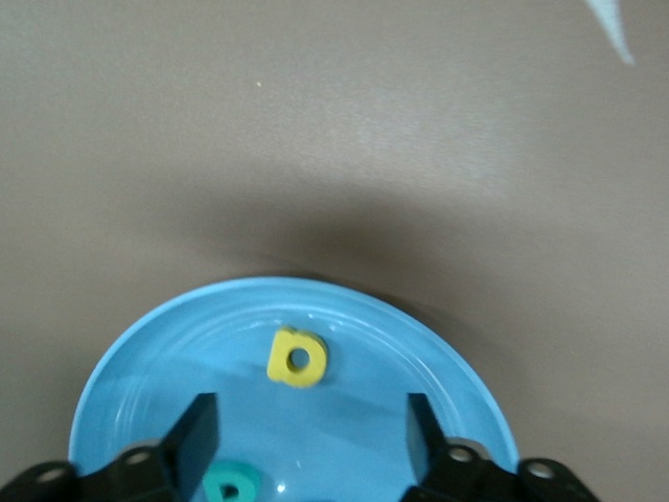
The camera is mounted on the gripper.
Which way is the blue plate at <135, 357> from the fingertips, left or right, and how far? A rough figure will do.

It comes to 0.08 m to the left.

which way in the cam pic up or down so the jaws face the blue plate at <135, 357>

Shift up, then it points at the blue plate at <135, 357>.

